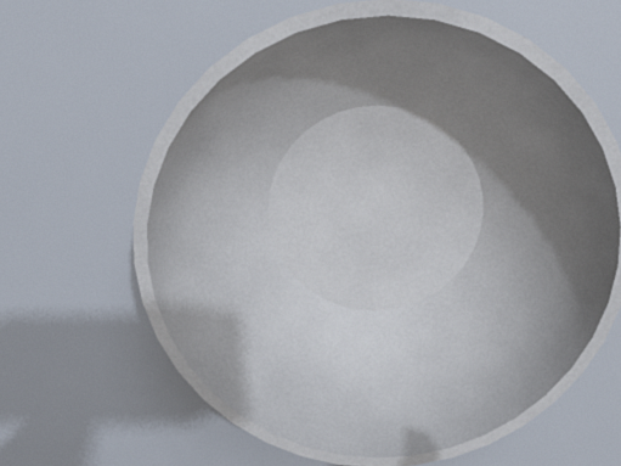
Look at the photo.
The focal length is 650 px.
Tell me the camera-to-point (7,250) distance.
0.192 m.

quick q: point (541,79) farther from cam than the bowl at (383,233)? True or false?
False.

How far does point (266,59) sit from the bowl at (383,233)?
0.061 m.

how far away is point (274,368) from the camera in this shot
0.175 m.

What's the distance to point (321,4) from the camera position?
0.165 m.

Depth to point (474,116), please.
0.162 m.

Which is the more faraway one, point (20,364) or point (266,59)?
Point (20,364).

